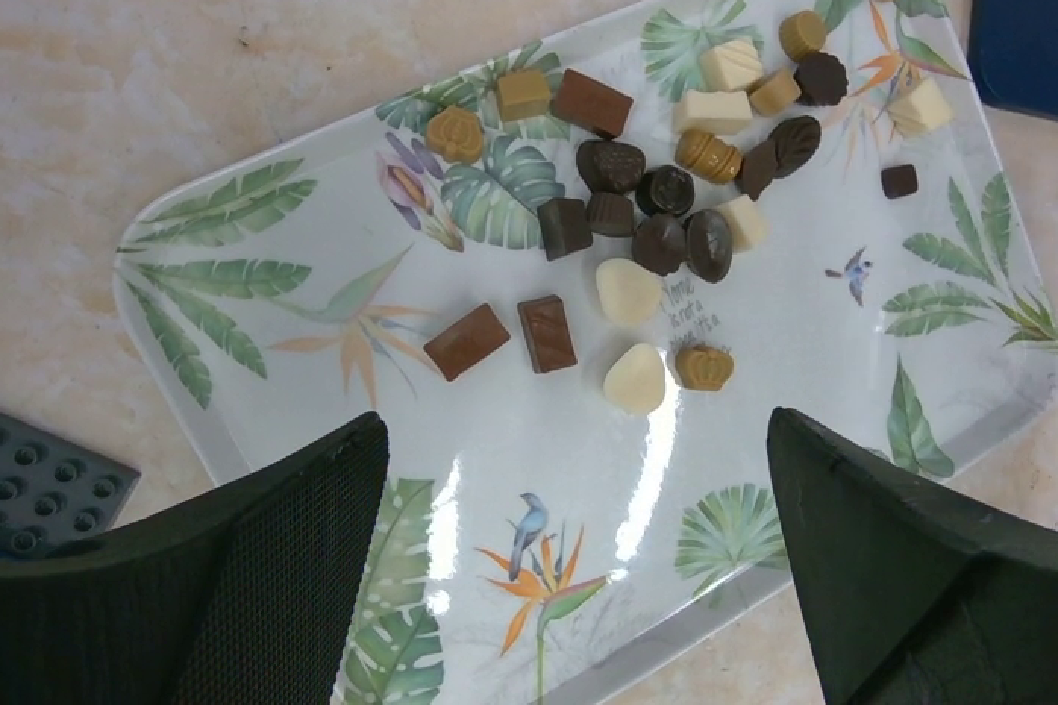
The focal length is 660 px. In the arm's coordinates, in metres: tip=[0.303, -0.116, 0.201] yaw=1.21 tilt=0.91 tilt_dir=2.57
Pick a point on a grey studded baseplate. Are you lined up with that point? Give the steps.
Grey studded baseplate: pixel (0, 485)
Going straight down, the gripper lands at: (483, 386)
Offset right in the image ≈ -0.201 m
Offset up in the image ≈ -0.039 m
Image right, in the arm's axes = (cos(yaw), sin(yaw)) = (cos(1.21), sin(1.21)) = (0.353, 0.936)
Image up, in the arm's axes = (-sin(yaw), cos(yaw)) = (-0.936, 0.353)
Move = offset right · image right + offset up · image up = -0.201 · (0.353, 0.936) + (-0.039) · (-0.936, 0.353) = (-0.034, -0.202) m
Goal = tip + move = (0.303, -0.116) + (-0.034, -0.202) = (0.269, -0.318) m
Length of the move = √((-0.034)² + (-0.202)²) = 0.205 m
Lined up (within 0.02 m)? 0.205 ≥ 0.02, so no
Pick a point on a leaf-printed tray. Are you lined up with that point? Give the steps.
Leaf-printed tray: pixel (834, 372)
Going straight down, the gripper lands at: (483, 386)
Offset right in the image ≈ 0.198 m
Offset up in the image ≈ 0.006 m
Image right, in the arm's axes = (cos(yaw), sin(yaw)) = (cos(1.21), sin(1.21)) = (0.353, 0.936)
Image up, in the arm's axes = (-sin(yaw), cos(yaw)) = (-0.936, 0.353)
Move = offset right · image right + offset up · image up = 0.198 · (0.353, 0.936) + 0.006 · (-0.936, 0.353) = (0.064, 0.187) m
Goal = tip + move = (0.303, -0.116) + (0.064, 0.187) = (0.367, 0.071) m
Length of the move = √(0.064² + 0.187²) = 0.198 m
Lined up (within 0.02 m)? 0.198 ≥ 0.02, so no
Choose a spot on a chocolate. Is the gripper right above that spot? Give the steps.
Chocolate: pixel (663, 205)
Going straight down, the gripper lands at: (483, 386)
Offset right in the image ≈ 0.086 m
Offset up in the image ≈ 0.089 m
Image right, in the arm's axes = (cos(yaw), sin(yaw)) = (cos(1.21), sin(1.21)) = (0.353, 0.936)
Image up, in the arm's axes = (-sin(yaw), cos(yaw)) = (-0.936, 0.353)
Move = offset right · image right + offset up · image up = 0.086 · (0.353, 0.936) + 0.089 · (-0.936, 0.353) = (-0.053, 0.112) m
Goal = tip + move = (0.303, -0.116) + (-0.053, 0.112) = (0.250, -0.004) m
Length of the move = √((-0.053)² + 0.112²) = 0.124 m
Lined up (within 0.02 m)? 0.124 ≥ 0.02, so no
